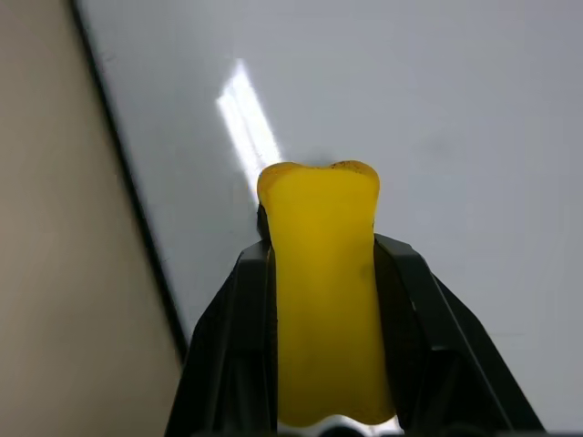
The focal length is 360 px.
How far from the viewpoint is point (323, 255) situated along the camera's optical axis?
87mm

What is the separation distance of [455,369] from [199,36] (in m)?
0.122

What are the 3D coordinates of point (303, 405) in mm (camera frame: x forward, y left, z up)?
(78, -4, -41)

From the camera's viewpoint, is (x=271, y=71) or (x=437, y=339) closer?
(x=437, y=339)

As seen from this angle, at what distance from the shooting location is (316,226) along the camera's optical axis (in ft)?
0.293

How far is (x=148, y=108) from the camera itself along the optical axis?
115mm

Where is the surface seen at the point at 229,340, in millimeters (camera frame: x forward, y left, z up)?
(62, 10, -21)

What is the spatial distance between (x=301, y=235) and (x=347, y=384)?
1.39 inches

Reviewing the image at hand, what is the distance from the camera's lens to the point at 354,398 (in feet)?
0.256

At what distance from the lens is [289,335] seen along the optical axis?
8.1 centimetres

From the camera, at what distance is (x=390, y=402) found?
0.077 meters

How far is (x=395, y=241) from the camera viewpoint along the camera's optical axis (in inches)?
3.57

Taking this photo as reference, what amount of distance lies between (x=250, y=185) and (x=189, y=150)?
0.022 meters

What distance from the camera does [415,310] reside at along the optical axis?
0.066 meters

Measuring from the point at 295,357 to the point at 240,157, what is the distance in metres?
0.065

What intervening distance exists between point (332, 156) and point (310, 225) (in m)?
0.040

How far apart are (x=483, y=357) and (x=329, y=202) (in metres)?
0.047

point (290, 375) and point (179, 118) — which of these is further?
point (179, 118)

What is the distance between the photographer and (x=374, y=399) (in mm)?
78

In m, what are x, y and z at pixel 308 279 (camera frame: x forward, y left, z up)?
(0.085, -0.005, -0.014)

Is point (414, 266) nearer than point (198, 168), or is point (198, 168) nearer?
point (414, 266)
